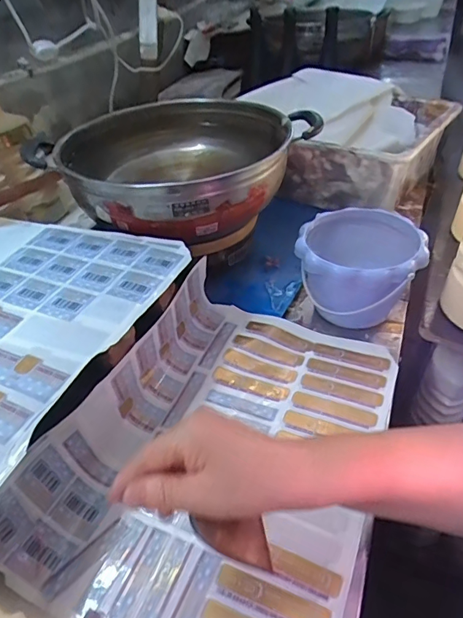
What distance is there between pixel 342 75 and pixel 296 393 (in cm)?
95.5

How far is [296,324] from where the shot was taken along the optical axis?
2.059ft

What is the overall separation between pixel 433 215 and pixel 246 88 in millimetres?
747

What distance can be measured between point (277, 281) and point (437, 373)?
26.5cm

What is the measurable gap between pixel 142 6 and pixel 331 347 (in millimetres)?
703

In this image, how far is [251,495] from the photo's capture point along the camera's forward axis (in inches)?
12.00

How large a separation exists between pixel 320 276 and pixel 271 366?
127mm

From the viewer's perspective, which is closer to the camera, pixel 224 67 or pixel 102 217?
pixel 102 217

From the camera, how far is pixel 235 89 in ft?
4.750

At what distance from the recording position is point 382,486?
1.045 ft

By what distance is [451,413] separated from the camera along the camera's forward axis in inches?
26.28

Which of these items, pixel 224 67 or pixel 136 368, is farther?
pixel 224 67

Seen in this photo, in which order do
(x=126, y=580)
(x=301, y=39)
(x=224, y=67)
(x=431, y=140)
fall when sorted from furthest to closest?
(x=224, y=67) → (x=301, y=39) → (x=431, y=140) → (x=126, y=580)

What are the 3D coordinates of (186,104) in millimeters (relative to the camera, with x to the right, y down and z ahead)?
(-81, -372, 834)

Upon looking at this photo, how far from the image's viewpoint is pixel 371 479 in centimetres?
31.7

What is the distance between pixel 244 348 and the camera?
1.952 feet

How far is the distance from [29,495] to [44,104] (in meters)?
1.052

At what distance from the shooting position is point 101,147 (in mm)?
740

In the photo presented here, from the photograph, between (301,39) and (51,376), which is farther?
(301,39)

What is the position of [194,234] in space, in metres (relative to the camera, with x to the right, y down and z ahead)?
(-0.048, -0.099, 0.608)

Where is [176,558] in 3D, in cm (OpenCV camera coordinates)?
(-4.9, 22.0, 40.5)

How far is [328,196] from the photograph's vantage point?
83.9 centimetres

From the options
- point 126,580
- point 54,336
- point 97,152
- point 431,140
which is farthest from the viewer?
point 431,140
